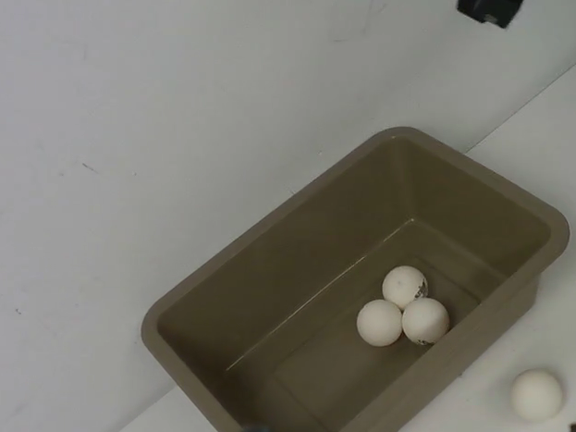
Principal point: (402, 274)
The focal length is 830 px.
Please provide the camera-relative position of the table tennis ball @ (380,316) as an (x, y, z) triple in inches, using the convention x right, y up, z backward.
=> (-0.7, -1.4, -27.4)
